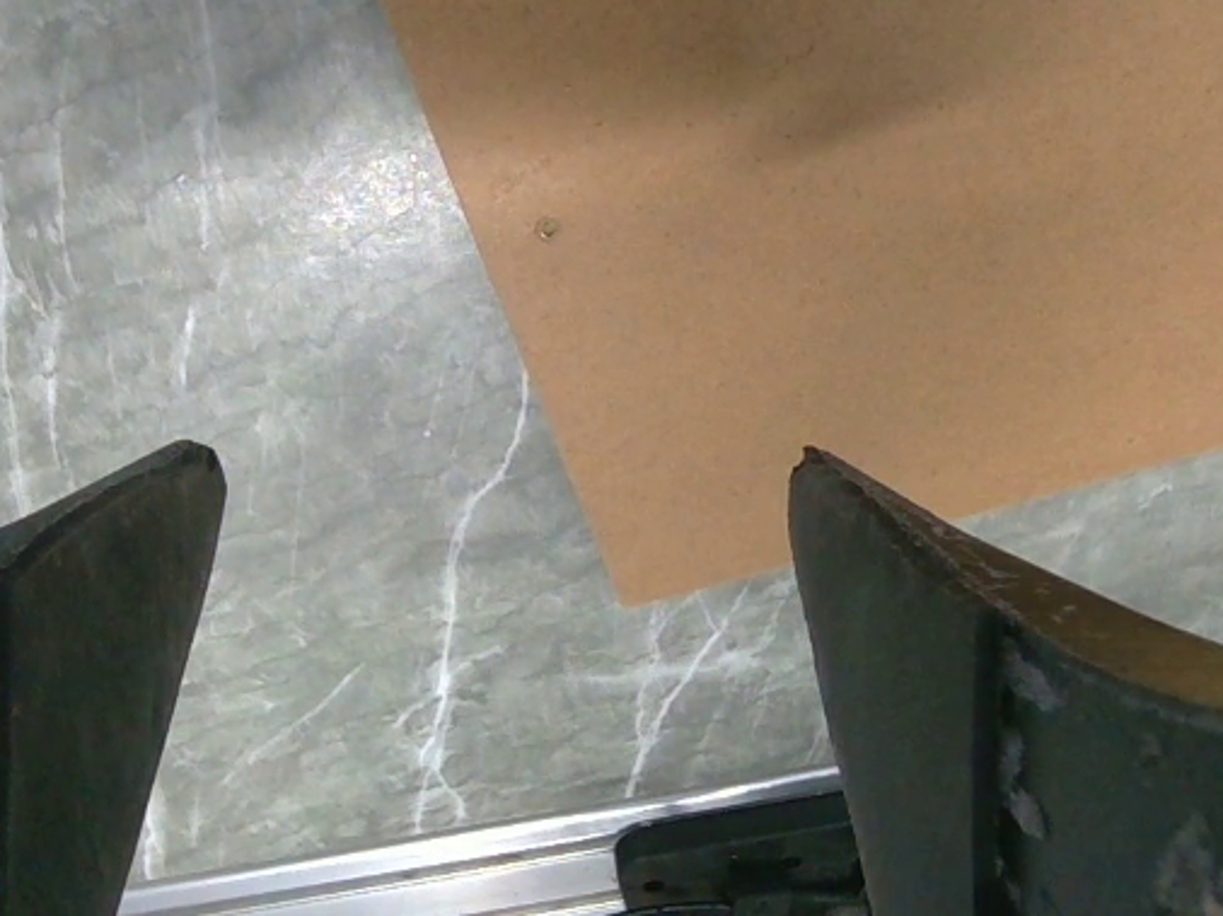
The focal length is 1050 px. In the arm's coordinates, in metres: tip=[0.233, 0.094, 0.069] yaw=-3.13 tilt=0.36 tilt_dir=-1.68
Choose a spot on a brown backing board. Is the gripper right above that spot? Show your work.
Brown backing board: pixel (994, 76)
Going straight down, the gripper lands at: (497, 267)
Error right in the picture ≈ 0.090 m
Error up in the picture ≈ 0.038 m
Picture right, in the arm's axes = (cos(yaw), sin(yaw)) = (cos(-3.13), sin(-3.13)) = (-1.000, -0.012)
Picture up, in the arm's axes = (-sin(yaw), cos(yaw)) = (0.012, -1.000)
Move = error right × picture right + error up × picture up = 0.090 × (-1.000, -0.012) + 0.038 × (0.012, -1.000) = (-0.090, -0.039) m
Goal = tip + move = (0.233, 0.094) + (-0.090, -0.039) = (0.143, 0.055) m
Distance to move = √((-0.090)² + (-0.039)²) = 0.098 m
Lined up (within 0.02 m)? 0.098 ≥ 0.02, so no
